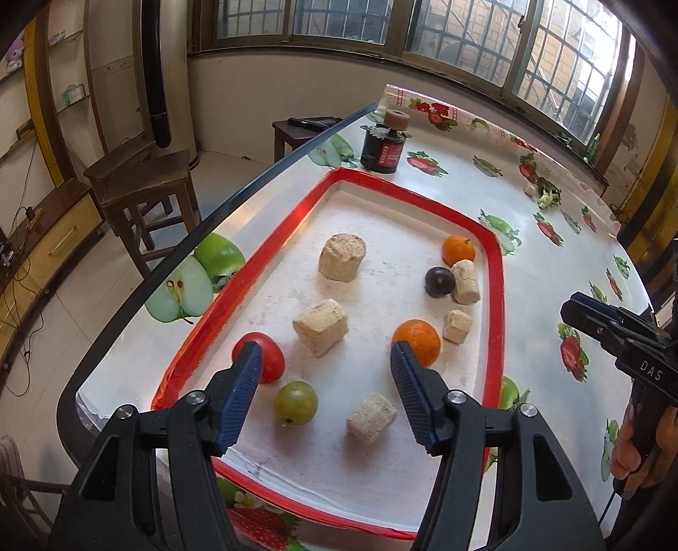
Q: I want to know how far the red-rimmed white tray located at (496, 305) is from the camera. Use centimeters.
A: 20.2 cm.
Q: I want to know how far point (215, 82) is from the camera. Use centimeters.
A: 130.1 cm.
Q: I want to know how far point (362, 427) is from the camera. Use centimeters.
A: 13.1 cm.
